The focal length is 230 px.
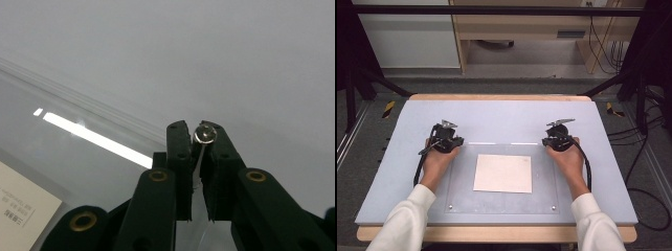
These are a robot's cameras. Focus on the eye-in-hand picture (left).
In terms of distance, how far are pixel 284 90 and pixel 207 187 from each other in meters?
0.099

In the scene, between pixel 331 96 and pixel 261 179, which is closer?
pixel 261 179

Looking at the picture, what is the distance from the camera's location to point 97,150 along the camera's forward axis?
0.134m

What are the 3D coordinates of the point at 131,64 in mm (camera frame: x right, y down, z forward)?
(-25, -43, 159)

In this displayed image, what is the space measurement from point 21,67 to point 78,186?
100mm

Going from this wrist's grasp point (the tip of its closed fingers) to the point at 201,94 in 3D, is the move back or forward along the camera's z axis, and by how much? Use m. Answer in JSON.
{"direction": "forward", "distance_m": 0.035}

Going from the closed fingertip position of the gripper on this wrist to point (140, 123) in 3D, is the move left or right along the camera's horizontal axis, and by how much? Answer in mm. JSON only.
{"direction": "left", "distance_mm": 28}

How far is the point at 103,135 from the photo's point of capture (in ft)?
0.453

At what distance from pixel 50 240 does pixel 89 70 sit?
0.421 feet

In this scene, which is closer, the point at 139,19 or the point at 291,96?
the point at 291,96

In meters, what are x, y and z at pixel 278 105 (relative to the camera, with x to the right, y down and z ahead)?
(0.070, -0.012, 0.141)

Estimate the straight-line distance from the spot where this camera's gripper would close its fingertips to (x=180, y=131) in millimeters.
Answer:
21

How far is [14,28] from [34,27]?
0.016m

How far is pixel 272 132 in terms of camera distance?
0.134 m

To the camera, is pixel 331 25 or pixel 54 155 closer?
pixel 54 155

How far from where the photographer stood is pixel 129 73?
0.512 ft

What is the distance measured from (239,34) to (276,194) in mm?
138

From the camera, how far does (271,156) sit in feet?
0.421

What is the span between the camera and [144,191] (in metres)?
0.063

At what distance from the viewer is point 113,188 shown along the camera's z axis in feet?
0.407

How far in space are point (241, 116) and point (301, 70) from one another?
0.189 ft

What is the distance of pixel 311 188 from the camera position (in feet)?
0.394

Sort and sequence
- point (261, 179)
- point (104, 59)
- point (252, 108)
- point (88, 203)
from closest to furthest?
point (261, 179) → point (88, 203) → point (252, 108) → point (104, 59)

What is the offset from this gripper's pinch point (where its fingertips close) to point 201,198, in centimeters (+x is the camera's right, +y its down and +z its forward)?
(0.2, 2.3, -2.0)

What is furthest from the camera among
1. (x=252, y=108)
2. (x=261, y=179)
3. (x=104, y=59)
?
(x=104, y=59)

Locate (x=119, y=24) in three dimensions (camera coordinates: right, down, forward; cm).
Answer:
(-3.7, -7.8, 17.6)

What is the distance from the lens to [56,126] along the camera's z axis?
142 millimetres
